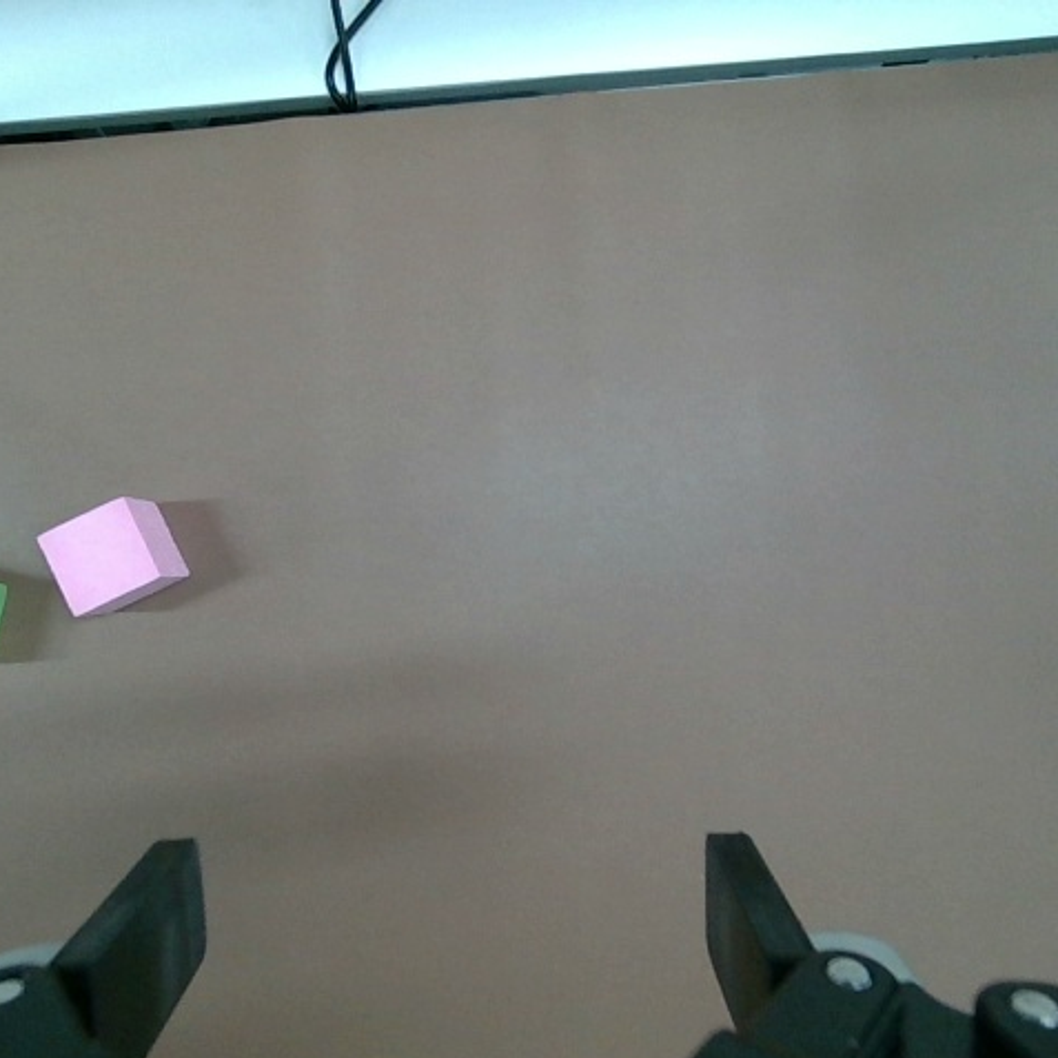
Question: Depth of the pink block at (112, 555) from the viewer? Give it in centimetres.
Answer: It's about 55.9cm away.

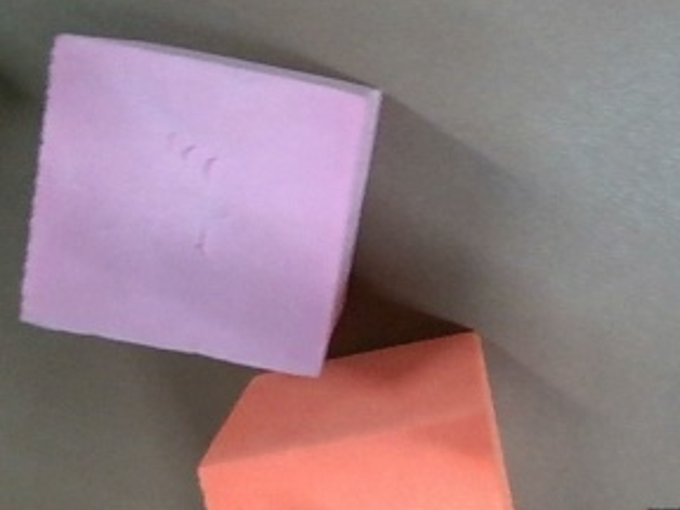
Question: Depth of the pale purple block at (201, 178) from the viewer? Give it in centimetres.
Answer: It's about 18.2cm away.

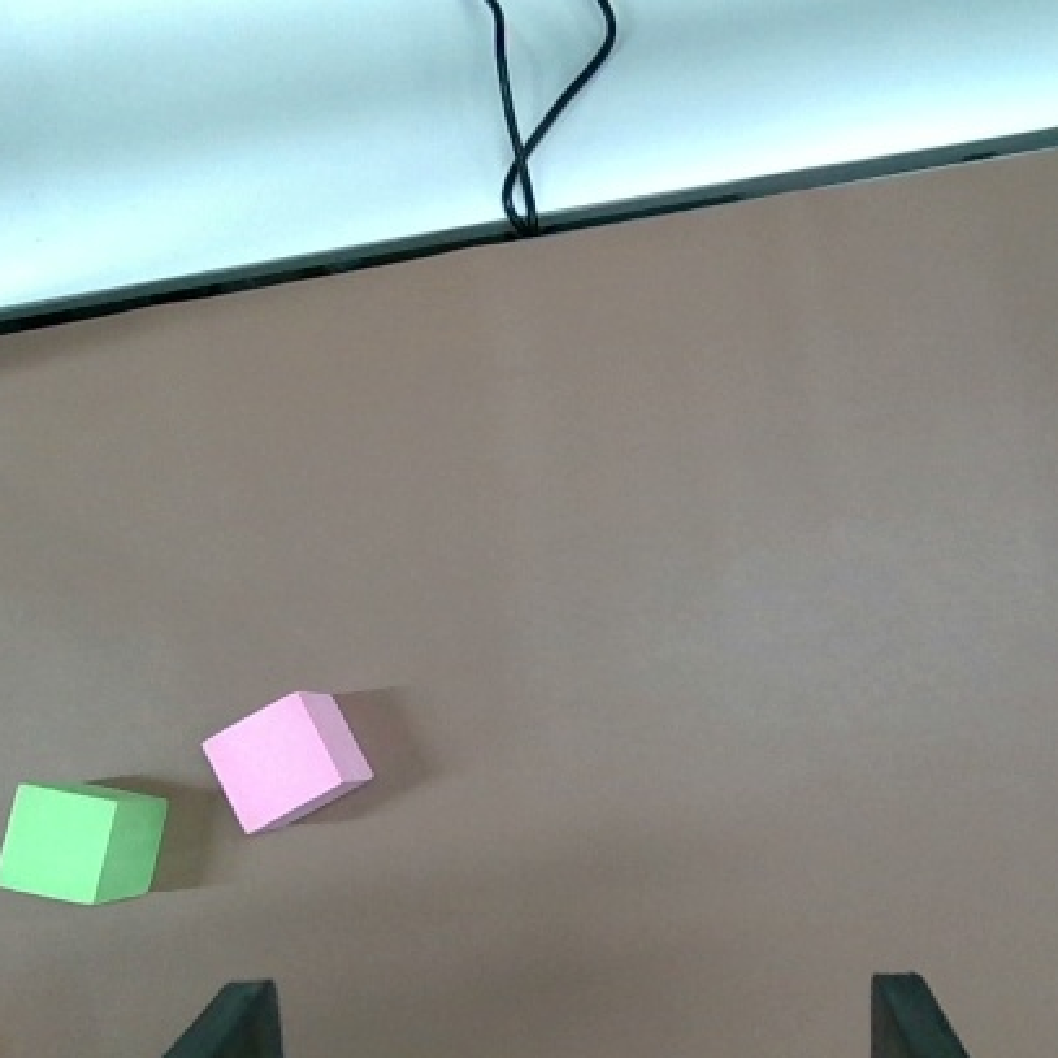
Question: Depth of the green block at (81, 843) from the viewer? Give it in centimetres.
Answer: It's about 56.5cm away.

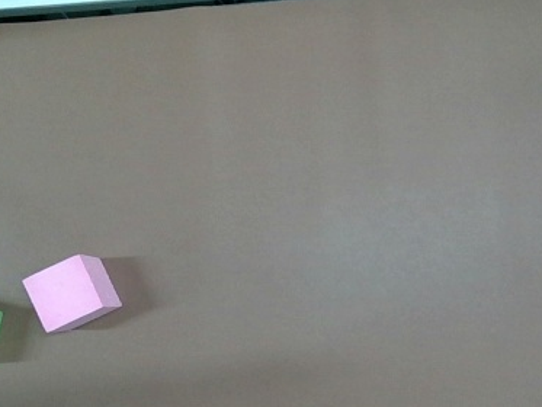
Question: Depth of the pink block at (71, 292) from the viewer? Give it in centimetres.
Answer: It's about 56.0cm away.

